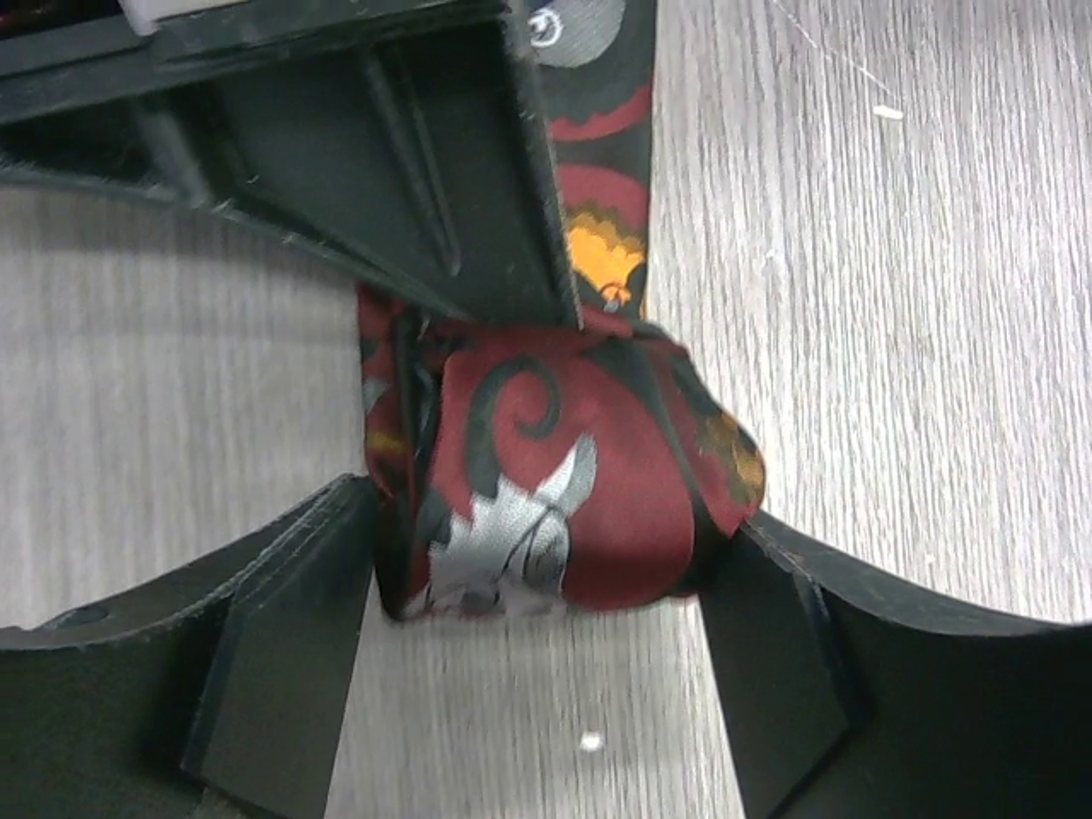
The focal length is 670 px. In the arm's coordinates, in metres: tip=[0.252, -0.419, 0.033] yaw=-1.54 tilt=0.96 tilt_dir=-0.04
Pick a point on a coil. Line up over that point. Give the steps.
Coil: at (546, 478)
Spot straight below the gripper: (532, 495)
Gap right in the image ~ -0.002 m
Gap up in the image ~ 0.005 m
Image right, in the arm's axes = (cos(yaw), sin(yaw)) = (cos(-1.54), sin(-1.54)) = (0.031, -1.000)
Image up, in the arm's axes = (-sin(yaw), cos(yaw)) = (1.000, 0.031)
Move = gap right * image right + gap up * image up = -0.002 * (0.031, -1.000) + 0.005 * (1.000, 0.031) = (0.005, 0.002) m
New position = tip + move = (0.252, -0.419) + (0.005, 0.002) = (0.257, -0.417) m
Length of the move = sqrt(0.005**2 + 0.002**2) = 0.005 m
Already lined up (within 0.02 m)? 0.005 < 0.02, so yes
